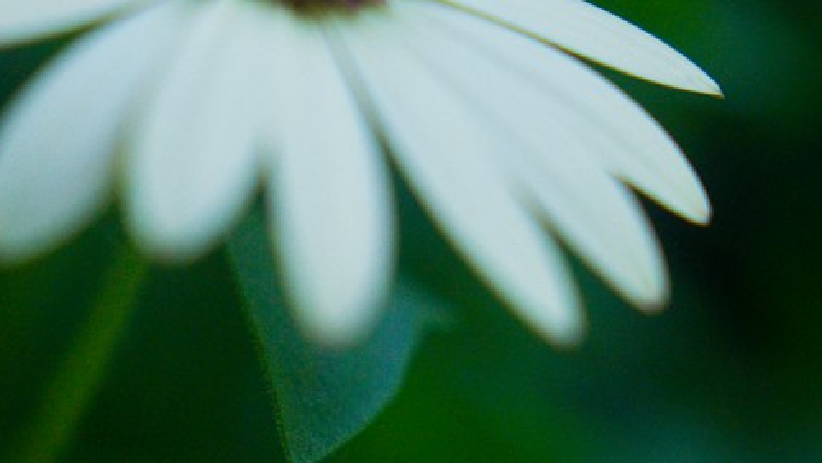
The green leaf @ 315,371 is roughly 1.2 centimetres across.
